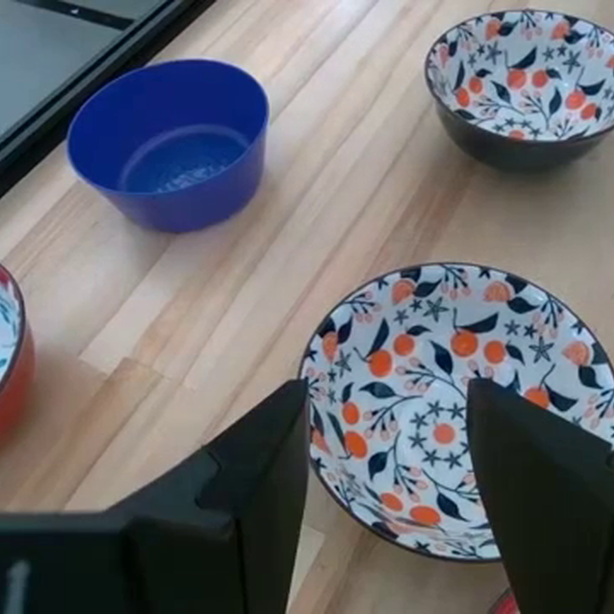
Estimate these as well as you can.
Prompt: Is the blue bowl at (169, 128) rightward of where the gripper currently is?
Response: No.

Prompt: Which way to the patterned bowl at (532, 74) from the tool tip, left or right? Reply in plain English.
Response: Aligning the TCP with the patterned bowl at (532, 74) requires a shift to the right.

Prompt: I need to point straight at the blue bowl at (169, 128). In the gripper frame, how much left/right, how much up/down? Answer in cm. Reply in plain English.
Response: To line the gripper up with the blue bowl at (169, 128) in its own frame, it should move 12.8 cm to the left and 4.5 cm up.

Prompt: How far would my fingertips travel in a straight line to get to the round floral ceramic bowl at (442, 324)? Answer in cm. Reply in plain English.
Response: The separation between the fingertips and the round floral ceramic bowl at (442, 324) measures 15.0 cm.

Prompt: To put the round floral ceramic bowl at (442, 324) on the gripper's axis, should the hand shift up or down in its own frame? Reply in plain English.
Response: For pointing at the round floral ceramic bowl at (442, 324), the required vertical shift in the end effector's frame is down.

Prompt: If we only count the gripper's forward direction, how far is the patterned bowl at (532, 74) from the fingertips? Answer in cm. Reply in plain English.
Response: Counting only the direction the gripper points, the patterned bowl at (532, 74) is ahead of the jaw tips by 29.0 cm.

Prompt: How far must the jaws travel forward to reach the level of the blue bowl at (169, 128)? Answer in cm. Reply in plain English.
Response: In the gripper's forward direction, the gap from the tips to the blue bowl at (169, 128) measures 29.6 cm.

